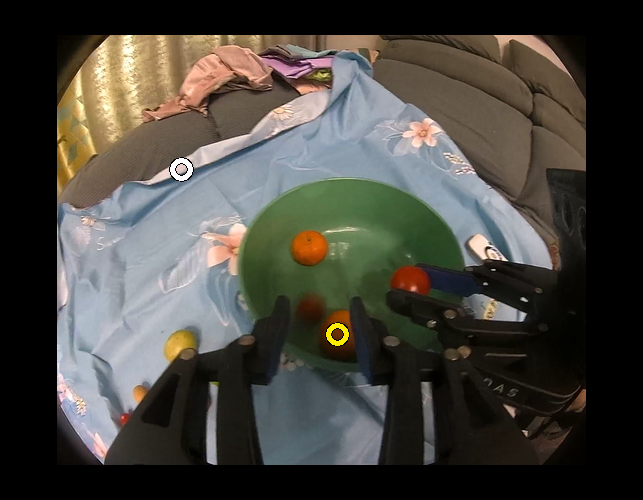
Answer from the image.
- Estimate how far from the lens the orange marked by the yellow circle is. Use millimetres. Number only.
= 159
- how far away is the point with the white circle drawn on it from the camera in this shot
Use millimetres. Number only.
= 356
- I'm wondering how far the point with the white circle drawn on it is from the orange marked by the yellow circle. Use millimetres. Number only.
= 471
